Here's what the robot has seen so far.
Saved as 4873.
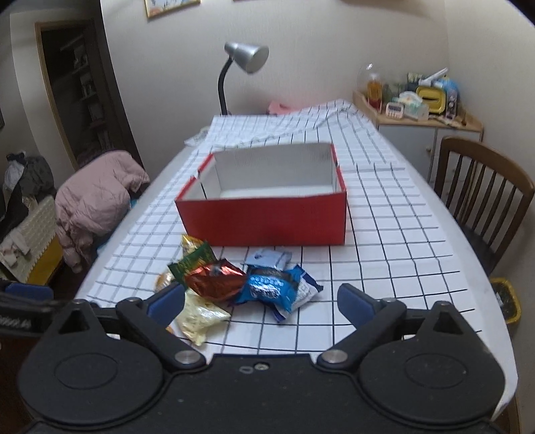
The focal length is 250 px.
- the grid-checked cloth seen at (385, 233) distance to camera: 16.4 inches
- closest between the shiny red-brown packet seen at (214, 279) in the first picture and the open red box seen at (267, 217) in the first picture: The shiny red-brown packet
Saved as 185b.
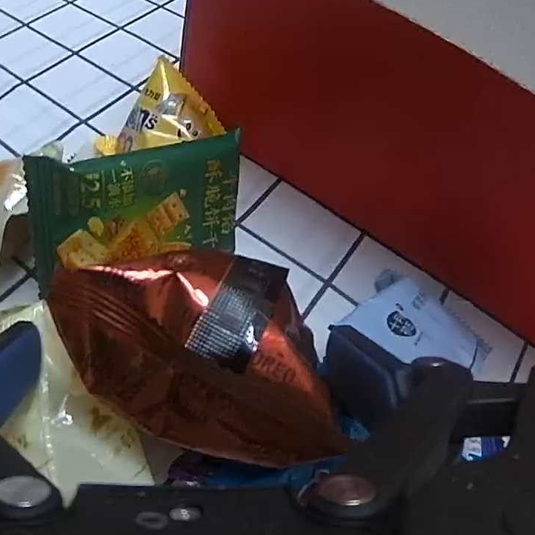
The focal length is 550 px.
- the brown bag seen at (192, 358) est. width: 2.1 inches
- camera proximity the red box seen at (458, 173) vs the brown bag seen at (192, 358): The brown bag
